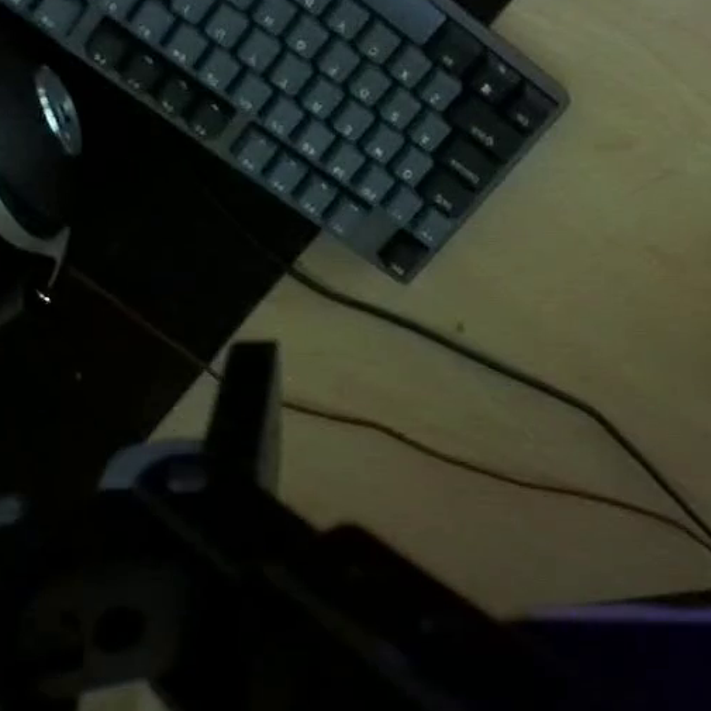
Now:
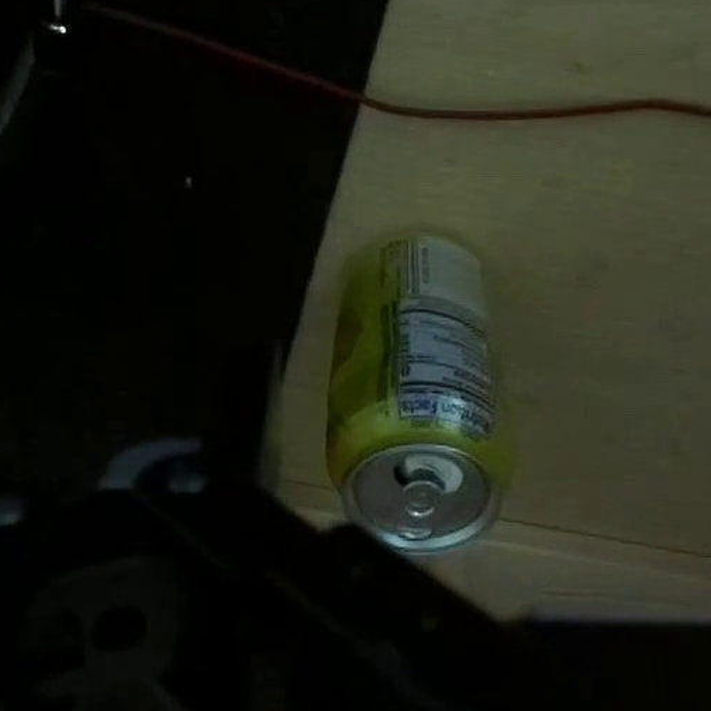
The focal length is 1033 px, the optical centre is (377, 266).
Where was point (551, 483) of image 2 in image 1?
hidden
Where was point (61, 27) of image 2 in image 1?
[47, 297]
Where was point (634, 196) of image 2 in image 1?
[350, 472]
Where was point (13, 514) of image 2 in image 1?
on the gripper
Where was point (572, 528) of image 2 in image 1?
hidden
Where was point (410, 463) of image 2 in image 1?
hidden
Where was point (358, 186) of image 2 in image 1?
[184, 411]
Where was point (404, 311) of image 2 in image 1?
hidden
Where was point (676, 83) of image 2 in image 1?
[393, 420]
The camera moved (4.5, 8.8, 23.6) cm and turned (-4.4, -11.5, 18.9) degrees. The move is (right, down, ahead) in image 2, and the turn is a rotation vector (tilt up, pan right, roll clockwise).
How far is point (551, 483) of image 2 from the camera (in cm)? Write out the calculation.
Same point in image 1: hidden, so can't triangulate
Depth ≈ 51.8 cm
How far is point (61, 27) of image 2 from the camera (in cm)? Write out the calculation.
Same point in image 1: (47, 297)
Lens distortion: small
Without the rotation = (47, 297) rotated by (4.4, 11.5, -18.9) degrees = (275, 287)
Shift in y = 287 − 27 = 260 px
Pixels from centre = 287 − 266 = 21 px
Depth = (focal length × move down − pixels from centre × move ahead) / shift = (1033 × 8.8 − 21 × 23.6) / 260 = (9090.4 − 495.6) / 260 = 8594.8 / 260 = 33.1 cm
